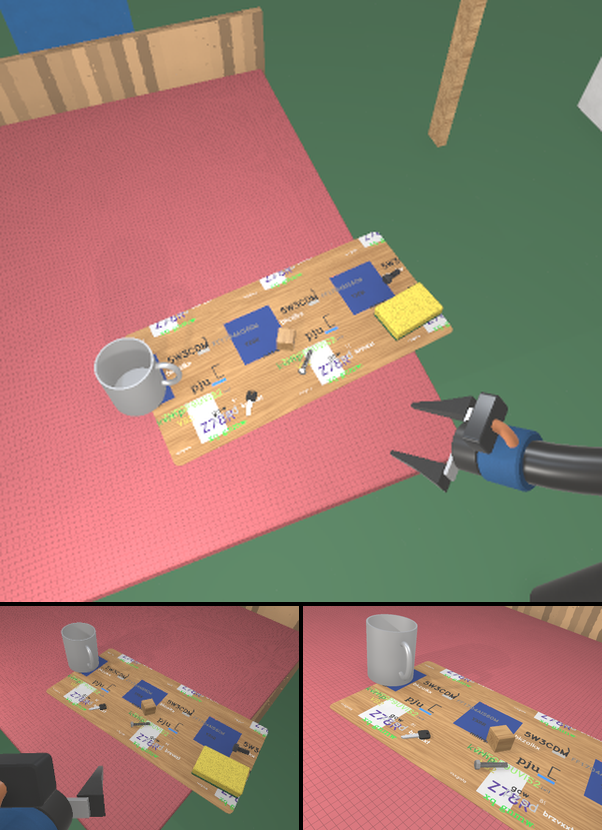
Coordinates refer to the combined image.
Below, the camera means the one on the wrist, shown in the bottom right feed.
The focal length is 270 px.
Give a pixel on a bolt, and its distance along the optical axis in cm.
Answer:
(489, 765), 38.7 cm

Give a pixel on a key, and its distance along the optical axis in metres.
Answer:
(419,735), 0.421 metres

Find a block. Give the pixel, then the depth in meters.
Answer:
[500,738], 0.405 meters

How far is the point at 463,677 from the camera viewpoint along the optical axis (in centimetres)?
60.0

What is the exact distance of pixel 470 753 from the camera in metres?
0.412

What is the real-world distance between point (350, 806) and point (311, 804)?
0.140 ft

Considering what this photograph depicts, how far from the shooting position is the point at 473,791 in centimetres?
35.6

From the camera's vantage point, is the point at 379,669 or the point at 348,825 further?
the point at 379,669

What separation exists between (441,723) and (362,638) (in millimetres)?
366

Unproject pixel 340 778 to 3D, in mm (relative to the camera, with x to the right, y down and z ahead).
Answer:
(-140, 76, 339)

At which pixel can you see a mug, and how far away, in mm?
(390, 649), 477 mm

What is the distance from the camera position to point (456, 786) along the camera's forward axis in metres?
0.357

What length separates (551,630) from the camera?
0.999m

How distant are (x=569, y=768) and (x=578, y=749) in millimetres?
59

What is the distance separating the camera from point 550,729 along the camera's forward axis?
496 millimetres

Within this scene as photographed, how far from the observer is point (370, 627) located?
0.467 m

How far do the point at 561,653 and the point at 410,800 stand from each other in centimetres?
69.1

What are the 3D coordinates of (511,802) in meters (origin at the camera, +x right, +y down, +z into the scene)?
(0.076, 0.109, 0.352)

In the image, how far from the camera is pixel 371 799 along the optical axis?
0.322 m

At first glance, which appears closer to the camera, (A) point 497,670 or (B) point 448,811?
(B) point 448,811

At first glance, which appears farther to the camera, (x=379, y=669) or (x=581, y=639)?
(x=581, y=639)
